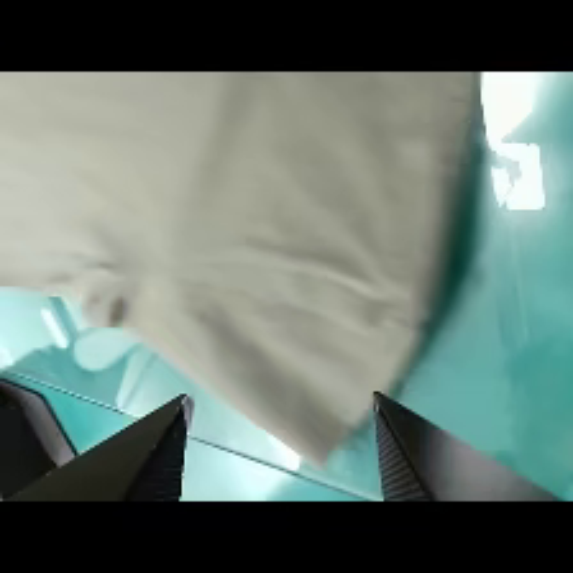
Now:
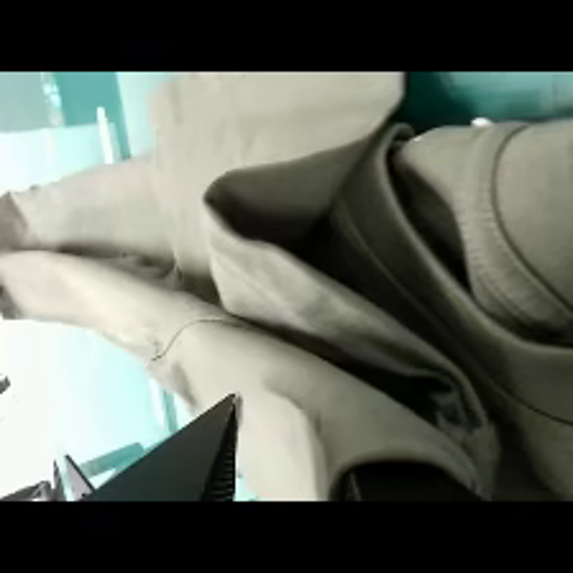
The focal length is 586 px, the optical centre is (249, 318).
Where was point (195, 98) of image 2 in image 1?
out of view
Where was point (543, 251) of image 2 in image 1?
out of view
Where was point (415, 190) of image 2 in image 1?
out of view
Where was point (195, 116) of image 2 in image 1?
out of view
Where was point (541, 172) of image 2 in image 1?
out of view
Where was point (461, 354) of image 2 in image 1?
out of view
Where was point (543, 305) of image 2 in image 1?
out of view
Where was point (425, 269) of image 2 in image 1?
out of view
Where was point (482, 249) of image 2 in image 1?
out of view
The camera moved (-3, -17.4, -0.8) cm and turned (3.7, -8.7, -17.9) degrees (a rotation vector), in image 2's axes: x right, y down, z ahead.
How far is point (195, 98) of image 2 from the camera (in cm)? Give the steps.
In image 1: out of view, so can't triangulate
Estimated depth ≈ 27.9 cm
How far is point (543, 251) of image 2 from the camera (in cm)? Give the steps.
In image 1: out of view, so can't triangulate
Estimated depth ≈ 13.2 cm
